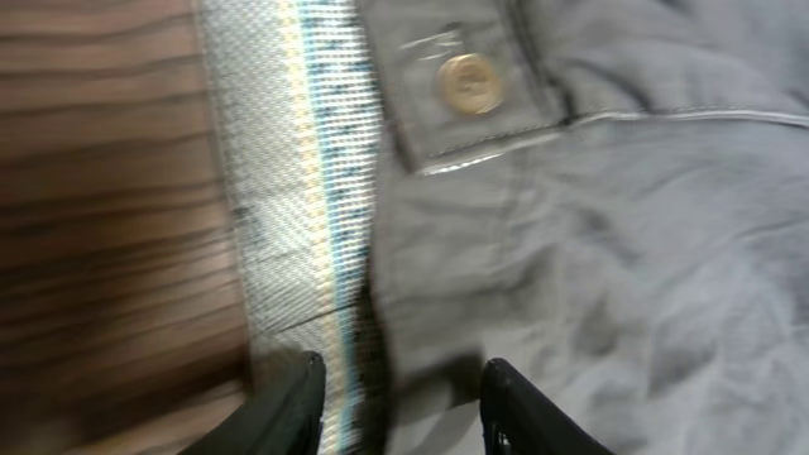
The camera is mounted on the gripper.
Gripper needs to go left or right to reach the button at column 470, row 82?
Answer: Right, no doubt.
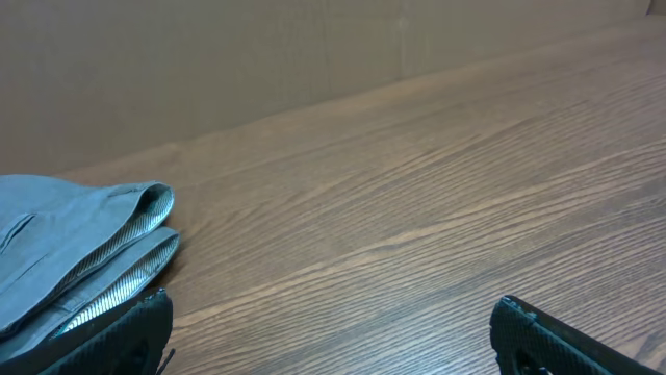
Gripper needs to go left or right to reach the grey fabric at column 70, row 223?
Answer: Left, no doubt.
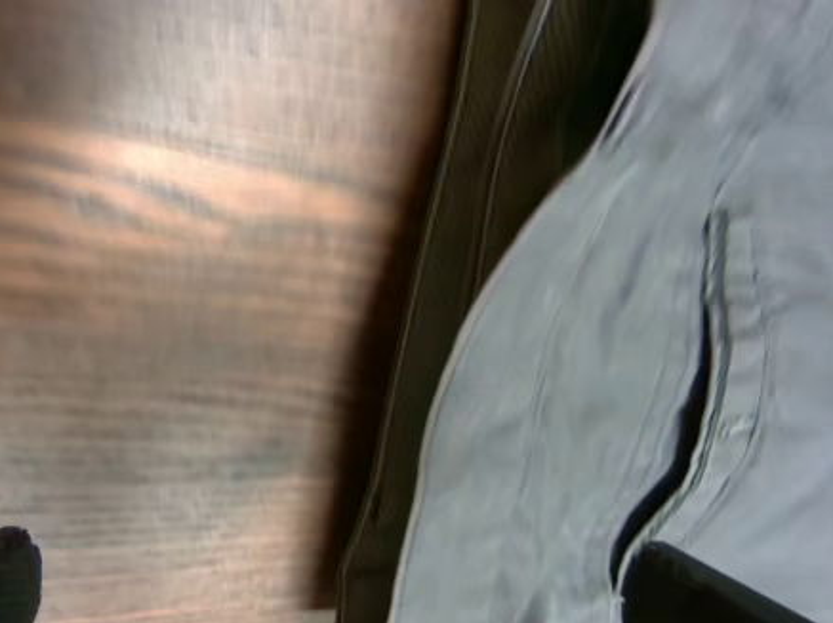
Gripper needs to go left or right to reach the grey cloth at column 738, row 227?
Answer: Right, no doubt.
